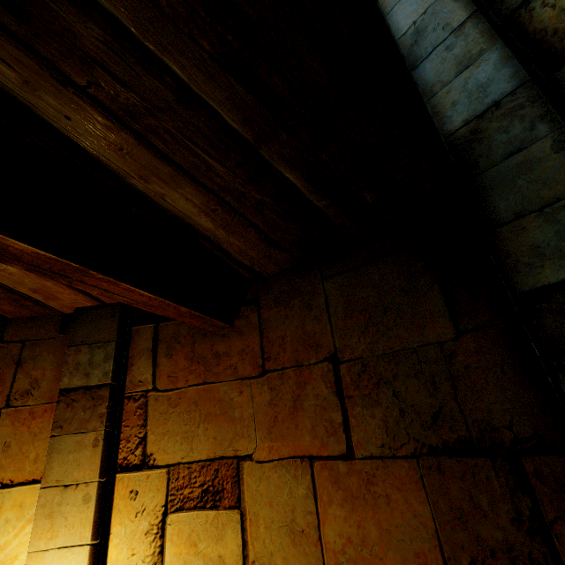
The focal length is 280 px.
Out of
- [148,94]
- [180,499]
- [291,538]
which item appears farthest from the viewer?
[180,499]

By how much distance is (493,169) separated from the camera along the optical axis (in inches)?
63.1

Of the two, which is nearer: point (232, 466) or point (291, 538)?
point (291, 538)

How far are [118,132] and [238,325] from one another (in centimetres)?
175

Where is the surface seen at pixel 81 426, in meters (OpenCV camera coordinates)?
(-1.68, 1.21, 2.36)

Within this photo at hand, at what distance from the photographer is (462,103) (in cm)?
181

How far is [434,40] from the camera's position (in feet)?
6.71

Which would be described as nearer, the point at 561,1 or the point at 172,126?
the point at 172,126

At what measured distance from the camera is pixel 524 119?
1.53 m

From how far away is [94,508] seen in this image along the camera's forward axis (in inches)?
83.9

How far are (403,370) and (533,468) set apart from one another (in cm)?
70

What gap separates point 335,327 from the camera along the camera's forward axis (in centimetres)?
217

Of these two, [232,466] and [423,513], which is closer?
[423,513]

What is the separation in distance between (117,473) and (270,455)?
1317mm

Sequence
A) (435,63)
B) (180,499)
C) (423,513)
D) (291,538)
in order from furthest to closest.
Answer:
(180,499) > (435,63) > (291,538) > (423,513)

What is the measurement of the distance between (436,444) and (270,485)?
1184 millimetres

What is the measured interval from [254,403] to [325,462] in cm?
68

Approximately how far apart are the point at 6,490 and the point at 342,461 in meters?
2.73

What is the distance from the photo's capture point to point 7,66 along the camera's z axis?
947 millimetres

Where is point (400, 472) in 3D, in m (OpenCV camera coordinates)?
(0.70, 1.13, 1.68)

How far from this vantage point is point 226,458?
7.24 ft

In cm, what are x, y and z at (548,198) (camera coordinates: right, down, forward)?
(131, -42, 139)

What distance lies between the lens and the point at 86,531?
207 cm
